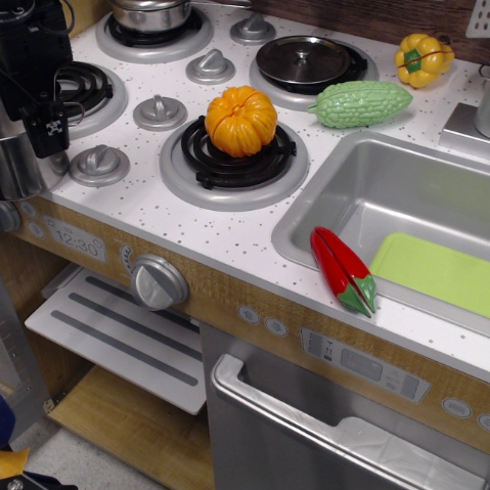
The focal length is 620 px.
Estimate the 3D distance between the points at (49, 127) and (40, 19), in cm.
7.2
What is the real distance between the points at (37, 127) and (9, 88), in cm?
7.2
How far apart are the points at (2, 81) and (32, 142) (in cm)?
6.5
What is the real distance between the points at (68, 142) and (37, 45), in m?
0.07
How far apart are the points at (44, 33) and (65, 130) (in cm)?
7.0
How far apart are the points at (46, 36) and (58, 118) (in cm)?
5.6
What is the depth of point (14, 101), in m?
0.50
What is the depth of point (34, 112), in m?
0.43
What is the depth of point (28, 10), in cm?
40.7
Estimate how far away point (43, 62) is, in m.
0.44
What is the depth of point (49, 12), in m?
0.42
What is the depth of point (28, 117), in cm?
43.4
